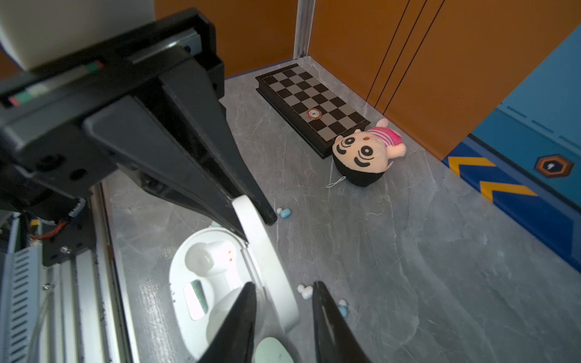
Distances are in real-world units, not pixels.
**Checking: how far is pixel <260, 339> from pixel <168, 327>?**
My estimate is 5.4 inches.

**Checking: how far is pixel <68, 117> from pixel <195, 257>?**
My estimate is 2.9 inches.

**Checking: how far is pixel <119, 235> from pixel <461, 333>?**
My estimate is 23.4 inches.

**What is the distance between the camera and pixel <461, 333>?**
Its depth is about 12.6 inches.

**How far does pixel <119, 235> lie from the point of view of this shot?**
About 14.5 inches.

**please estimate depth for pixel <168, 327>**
11.8 inches or so.

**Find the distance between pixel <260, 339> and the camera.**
Roughly 11.8 inches from the viewpoint.

